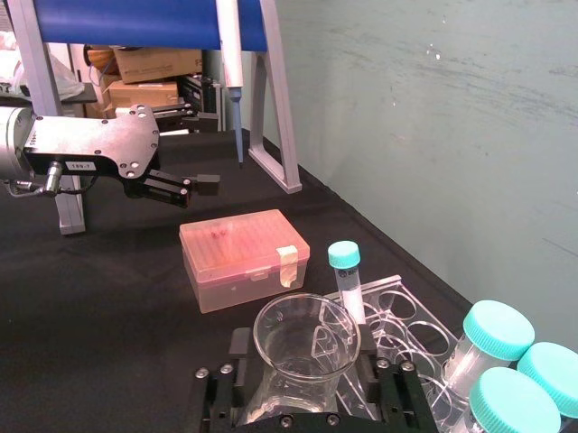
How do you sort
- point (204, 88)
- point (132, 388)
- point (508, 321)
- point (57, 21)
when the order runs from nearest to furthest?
point (508, 321) < point (132, 388) < point (57, 21) < point (204, 88)

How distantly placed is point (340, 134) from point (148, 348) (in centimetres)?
78.2

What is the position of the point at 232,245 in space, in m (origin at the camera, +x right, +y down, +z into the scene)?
(-0.055, 0.028, 0.355)

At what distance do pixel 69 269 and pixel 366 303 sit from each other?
1.019ft

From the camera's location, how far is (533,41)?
0.516m

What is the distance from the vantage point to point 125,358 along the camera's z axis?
29.5 centimetres

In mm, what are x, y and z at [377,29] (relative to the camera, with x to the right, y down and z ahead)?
(196, -410, 768)

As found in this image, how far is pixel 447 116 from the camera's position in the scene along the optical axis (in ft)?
2.177

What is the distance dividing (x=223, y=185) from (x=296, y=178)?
0.116m

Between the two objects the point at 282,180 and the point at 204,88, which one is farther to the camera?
the point at 204,88

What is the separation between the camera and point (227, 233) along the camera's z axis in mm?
372

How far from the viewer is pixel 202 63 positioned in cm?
162.7

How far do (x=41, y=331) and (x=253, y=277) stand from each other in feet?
0.626

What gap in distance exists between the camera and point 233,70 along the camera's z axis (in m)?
0.441

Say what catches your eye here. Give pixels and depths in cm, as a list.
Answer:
- blue panel [126, 23]: 39.0 cm

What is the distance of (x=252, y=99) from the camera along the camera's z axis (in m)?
0.579

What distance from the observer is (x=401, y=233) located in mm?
839

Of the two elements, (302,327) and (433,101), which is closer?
(302,327)
